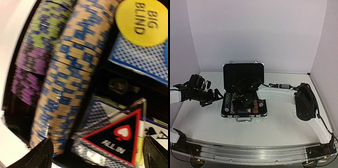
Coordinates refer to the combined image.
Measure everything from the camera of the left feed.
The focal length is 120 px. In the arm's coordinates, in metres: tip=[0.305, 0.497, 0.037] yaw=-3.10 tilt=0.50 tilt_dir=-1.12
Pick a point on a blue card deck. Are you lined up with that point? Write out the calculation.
Blue card deck: at (100, 110)
Where the gripper would land: (99, 141)
Gap right in the image ≈ 0.001 m
Gap up in the image ≈ 0.029 m
Image right, in the arm's axes = (cos(yaw), sin(yaw)) = (cos(-3.10), sin(-3.10)) = (-0.999, -0.042)
Image up, in the arm's axes = (-sin(yaw), cos(yaw)) = (0.042, -0.999)
Move = gap right × image right + gap up × image up = 0.001 × (-0.999, -0.042) + 0.029 × (0.042, -0.999) = (0.000, -0.029) m
Target = tip + move = (0.305, 0.497) + (0.000, -0.029) = (0.305, 0.468) m
Distance to move = √(0.000² + (-0.029)²) = 0.029 m
Lined up (within 0.02 m)? 0.029 ≥ 0.02, so no
